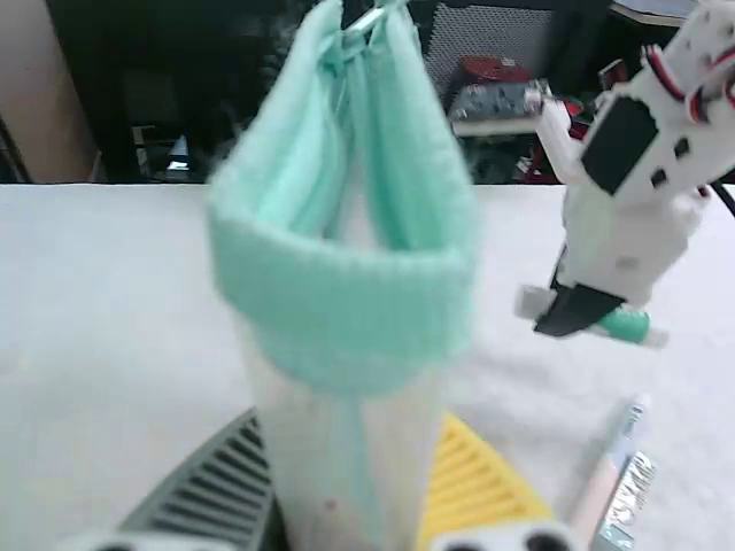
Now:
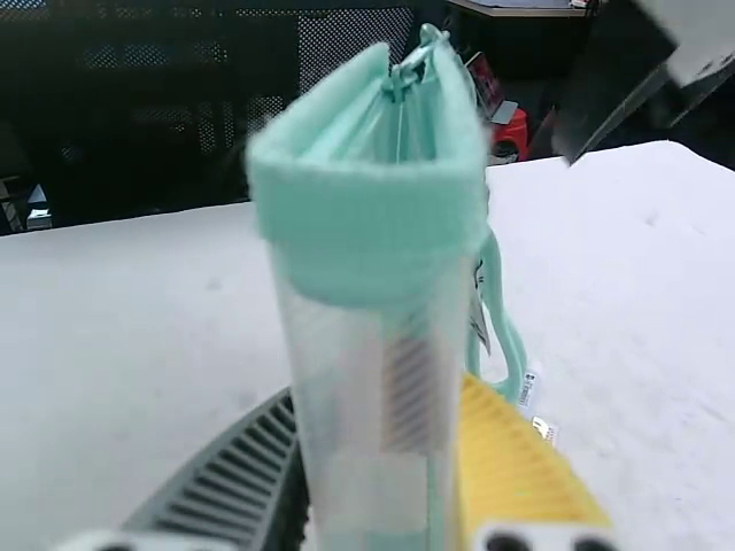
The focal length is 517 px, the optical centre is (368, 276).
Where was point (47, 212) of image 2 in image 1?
[186, 166]
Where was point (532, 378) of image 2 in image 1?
[639, 411]
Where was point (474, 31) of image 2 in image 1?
[619, 37]
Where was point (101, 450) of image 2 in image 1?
[221, 390]
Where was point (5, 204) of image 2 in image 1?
[139, 150]
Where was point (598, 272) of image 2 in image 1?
[725, 315]
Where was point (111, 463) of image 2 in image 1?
[229, 403]
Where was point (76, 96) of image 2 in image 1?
[232, 63]
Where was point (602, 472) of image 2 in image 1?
[698, 520]
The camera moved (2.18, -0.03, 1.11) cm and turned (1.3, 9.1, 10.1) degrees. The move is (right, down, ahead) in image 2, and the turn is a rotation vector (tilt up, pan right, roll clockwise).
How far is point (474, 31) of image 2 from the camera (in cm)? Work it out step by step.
Same point in image 1: (619, 37)
Lens distortion: small
Corrected for the turn = (619, 37) rotated by (-1.3, -9.1, -10.1) degrees = (482, 33)
Parallax in x = 482 - 474 = 8 px, too small to triangulate
Depth ~ 198.7 cm
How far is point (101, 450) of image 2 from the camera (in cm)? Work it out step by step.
Same point in image 1: (221, 390)
Lens distortion: small
Corrected for the turn = (221, 390) rotated by (-1.3, -9.1, -10.1) degrees = (152, 442)
Parallax in x = 152 - 101 = 51 px
Pixels from centre = 152 - 368 = -216 px
Depth = (focal length * move right - pixels from centre * move ahead) / parallax = (517 * 2.18 - (-216) * 1.11) / 51 = (1127.06 - (-239.76)) / 51 = 1366.82 / 51 = 26.8 cm
